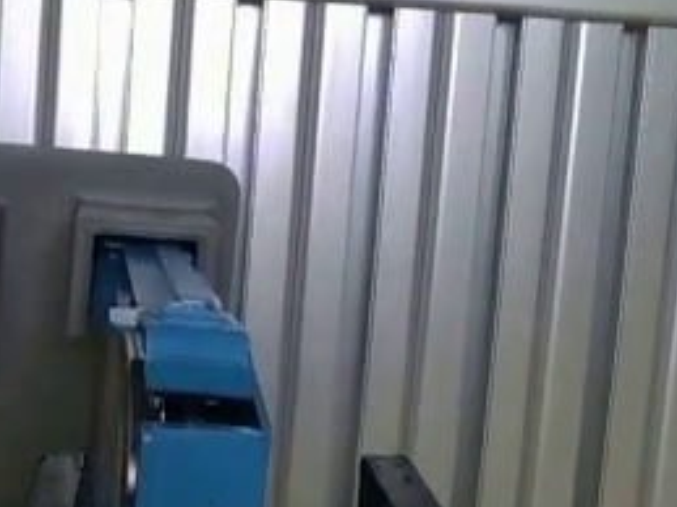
<question>What's the distance to pixel (x=594, y=233) from the camera position? (in centimetres) Reply in plain English.</question>
<answer>Estimated at 33.9 cm.</answer>
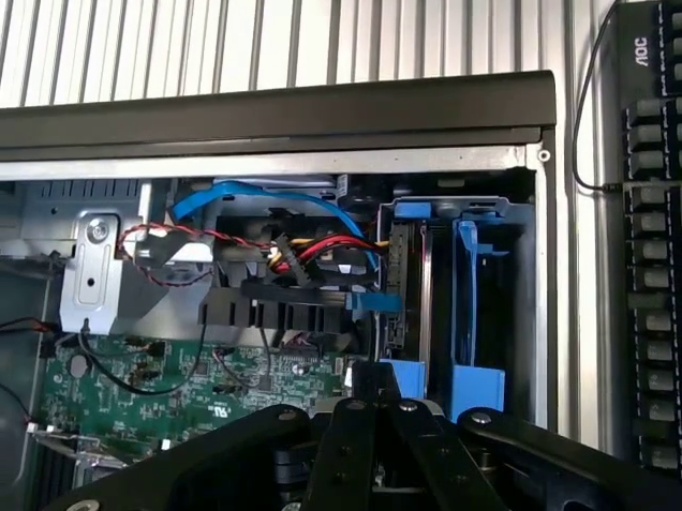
<question>What's the distance to pixel (x=207, y=305) from the camera position? (in centimetres) Reply in plain English.</question>
<answer>Estimated at 28.7 cm.</answer>
